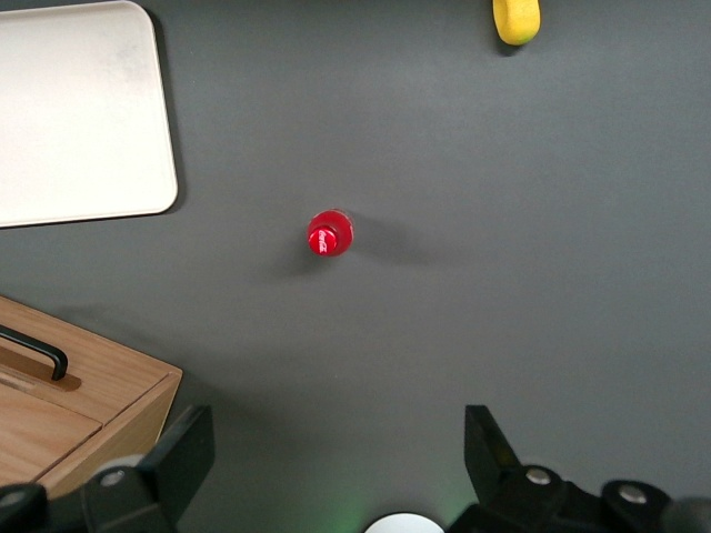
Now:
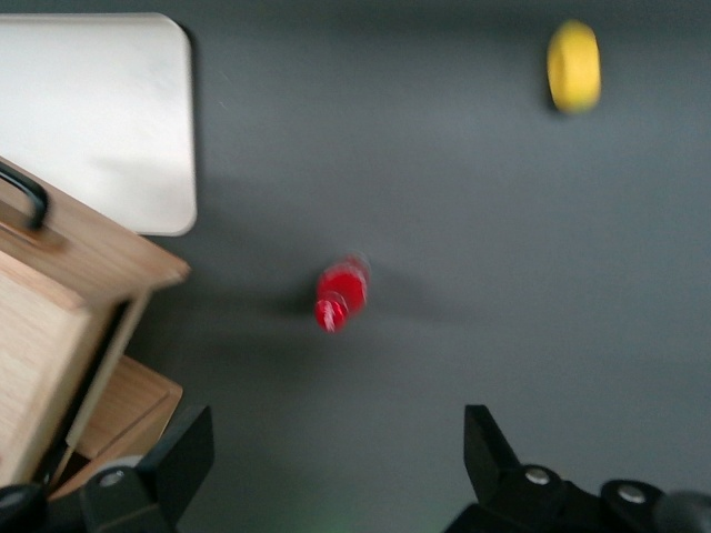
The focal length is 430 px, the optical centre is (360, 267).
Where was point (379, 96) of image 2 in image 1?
[341, 55]
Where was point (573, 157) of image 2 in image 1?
[527, 90]
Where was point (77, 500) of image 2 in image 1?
on the gripper
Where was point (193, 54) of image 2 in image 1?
[160, 36]
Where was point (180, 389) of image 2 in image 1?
[180, 370]
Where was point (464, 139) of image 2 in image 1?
[426, 86]
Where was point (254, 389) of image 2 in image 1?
[255, 358]
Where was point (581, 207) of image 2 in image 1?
[541, 136]
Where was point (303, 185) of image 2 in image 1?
[280, 149]
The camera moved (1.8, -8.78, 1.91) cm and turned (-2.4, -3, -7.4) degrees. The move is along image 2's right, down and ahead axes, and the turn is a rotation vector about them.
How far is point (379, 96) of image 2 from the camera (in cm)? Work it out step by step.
Match in image 1: (341, 55)
Lens distortion: small
Without the rotation = (341, 55) rotated by (2.4, 3, 7.4) degrees = (393, 33)
Parallax in y = 33 - 96 = -63 px
Pixels from centre = 33 - 267 = -234 px
Depth = (focal length * move down - pixels from centre * move ahead) / parallax = (430 * (-8.78) - (-234) * 1.91) / (-63) = (-3775.4 - (-446.94)) / (-63) = -3328.46 / (-63) = 52.8 cm
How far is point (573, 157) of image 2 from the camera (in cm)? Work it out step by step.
Match in image 1: (527, 90)
Lens distortion: small
Without the rotation = (527, 90) rotated by (2.4, 3, 7.4) degrees = (580, 90)
Parallax in y = 90 - 157 = -67 px
Pixels from centre = 90 - 267 = -177 px
Depth = (focal length * move down - pixels from centre * move ahead) / parallax = (430 * (-8.78) - (-177) * 1.91) / (-67) = (-3775.4 - (-338.07)) / (-67) = -3437.33 / (-67) = 51.3 cm
